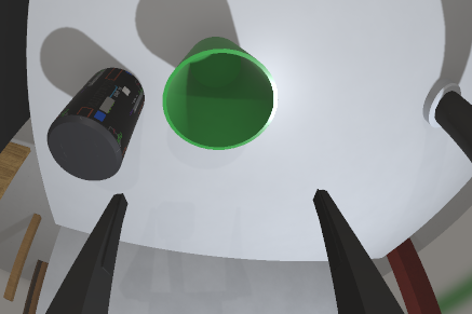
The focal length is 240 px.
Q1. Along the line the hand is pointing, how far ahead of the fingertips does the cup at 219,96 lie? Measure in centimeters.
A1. Around 16.2 cm to go.

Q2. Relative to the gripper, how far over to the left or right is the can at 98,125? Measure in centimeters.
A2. My estimate is 9.3 cm left.

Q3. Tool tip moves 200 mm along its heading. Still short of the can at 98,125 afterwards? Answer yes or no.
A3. no

